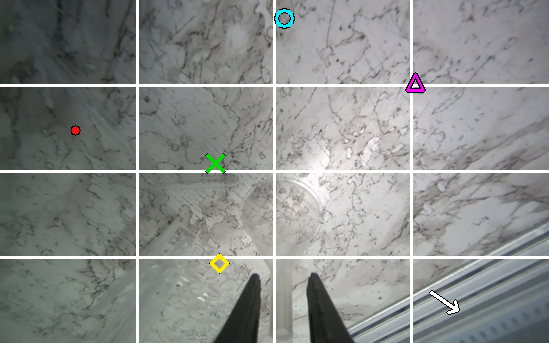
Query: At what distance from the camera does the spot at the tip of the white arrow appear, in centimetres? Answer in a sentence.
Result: The depth at the spot at the tip of the white arrow is 20 cm.
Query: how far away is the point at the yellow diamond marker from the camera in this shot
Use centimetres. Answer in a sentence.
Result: In this image, the depth of the point at the yellow diamond marker is roughly 16 cm.
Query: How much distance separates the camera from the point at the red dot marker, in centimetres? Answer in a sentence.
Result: From the look of it, the point at the red dot marker is 12 cm from the camera.
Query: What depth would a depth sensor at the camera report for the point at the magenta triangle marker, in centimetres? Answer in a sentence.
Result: The distance from the camera to the point at the magenta triangle marker is 11 cm.
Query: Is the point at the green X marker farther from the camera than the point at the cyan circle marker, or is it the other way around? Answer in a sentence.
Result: Of the point at the green X marker and the point at the cyan circle marker, the more remote from the camera is the point at the green X marker.
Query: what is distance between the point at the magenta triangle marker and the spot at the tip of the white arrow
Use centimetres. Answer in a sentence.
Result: distance from the point at the magenta triangle marker to the spot at the tip of the white arrow is roughly 22 cm
